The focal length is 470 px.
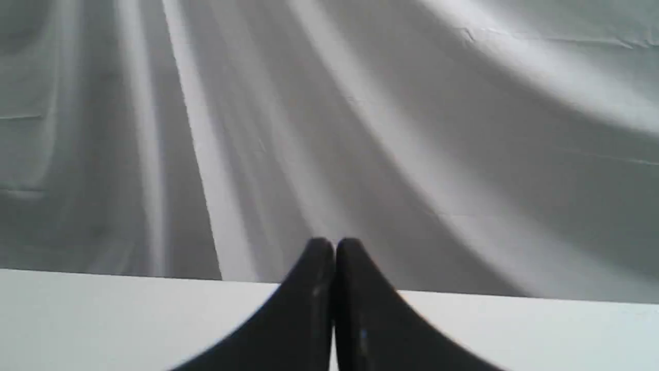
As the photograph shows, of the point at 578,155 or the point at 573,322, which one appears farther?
the point at 578,155

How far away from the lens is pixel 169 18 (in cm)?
124.7

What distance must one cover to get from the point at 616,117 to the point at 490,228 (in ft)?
1.297

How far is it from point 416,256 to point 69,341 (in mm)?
923

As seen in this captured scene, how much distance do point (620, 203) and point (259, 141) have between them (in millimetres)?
927

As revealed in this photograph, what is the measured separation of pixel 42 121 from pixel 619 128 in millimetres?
1577

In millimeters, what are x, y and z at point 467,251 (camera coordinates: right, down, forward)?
(358, 250, 1261)

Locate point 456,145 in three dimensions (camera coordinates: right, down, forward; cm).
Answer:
(30.3, -3.0, 115.8)

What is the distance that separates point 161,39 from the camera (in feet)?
4.203

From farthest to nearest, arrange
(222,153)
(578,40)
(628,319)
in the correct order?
(222,153) → (578,40) → (628,319)

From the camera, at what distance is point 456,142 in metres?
1.157

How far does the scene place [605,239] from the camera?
1.117m

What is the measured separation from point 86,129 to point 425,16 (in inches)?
41.90

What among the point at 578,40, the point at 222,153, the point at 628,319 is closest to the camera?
the point at 628,319

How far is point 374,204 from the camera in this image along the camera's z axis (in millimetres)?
1315

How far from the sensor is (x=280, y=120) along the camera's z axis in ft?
4.305

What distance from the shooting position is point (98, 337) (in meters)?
0.591

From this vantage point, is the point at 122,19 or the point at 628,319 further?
the point at 122,19

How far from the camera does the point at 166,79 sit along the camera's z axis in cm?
132.6

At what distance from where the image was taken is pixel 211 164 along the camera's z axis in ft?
4.605

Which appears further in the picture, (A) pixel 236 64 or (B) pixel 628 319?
(A) pixel 236 64

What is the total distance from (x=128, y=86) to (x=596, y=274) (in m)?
1.336

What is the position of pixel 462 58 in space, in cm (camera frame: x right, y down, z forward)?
(28.9, -22.3, 106.0)
